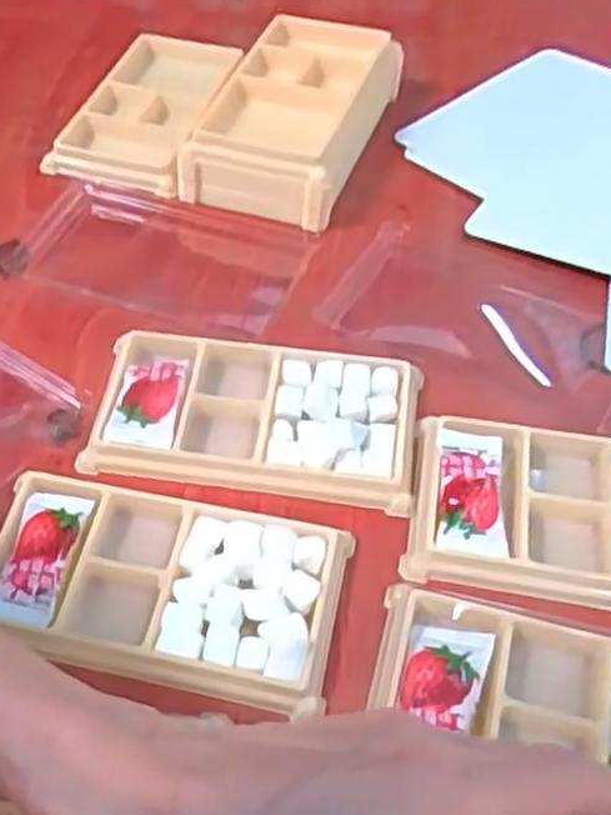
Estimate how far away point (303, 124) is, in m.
0.47
